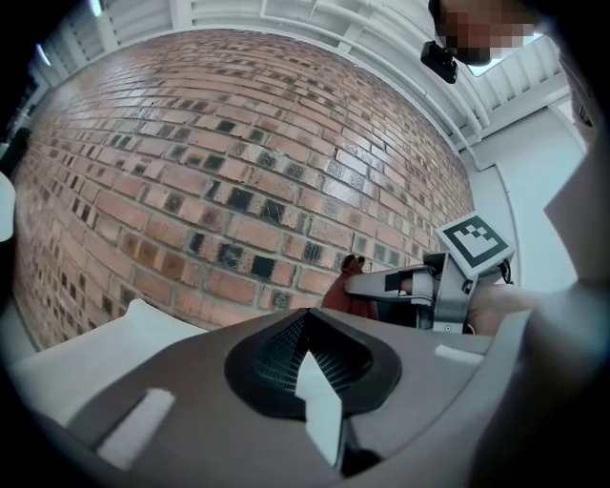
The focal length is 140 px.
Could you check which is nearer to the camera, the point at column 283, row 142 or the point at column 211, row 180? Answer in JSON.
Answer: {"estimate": "point at column 211, row 180"}
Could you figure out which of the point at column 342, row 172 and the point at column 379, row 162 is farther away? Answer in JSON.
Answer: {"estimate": "point at column 379, row 162"}
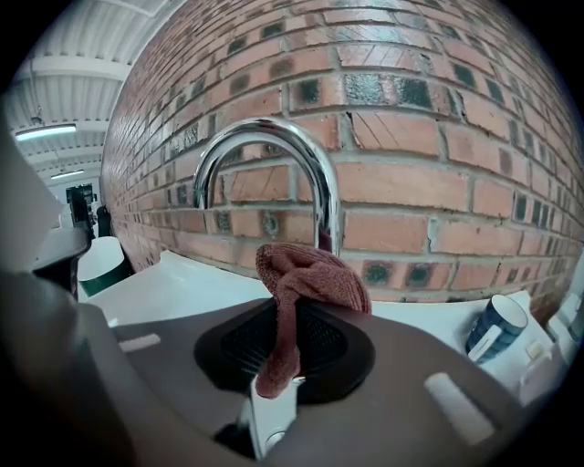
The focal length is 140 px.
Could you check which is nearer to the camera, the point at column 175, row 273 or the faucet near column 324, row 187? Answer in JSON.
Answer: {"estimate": "faucet near column 324, row 187"}
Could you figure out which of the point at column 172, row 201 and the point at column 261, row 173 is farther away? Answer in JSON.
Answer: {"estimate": "point at column 172, row 201"}
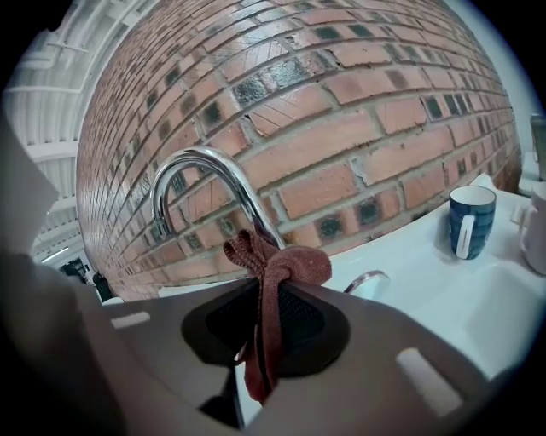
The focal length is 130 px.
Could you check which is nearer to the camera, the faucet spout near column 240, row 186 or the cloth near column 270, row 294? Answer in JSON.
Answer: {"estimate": "cloth"}
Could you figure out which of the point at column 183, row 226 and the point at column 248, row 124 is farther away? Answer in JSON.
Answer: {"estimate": "point at column 183, row 226"}
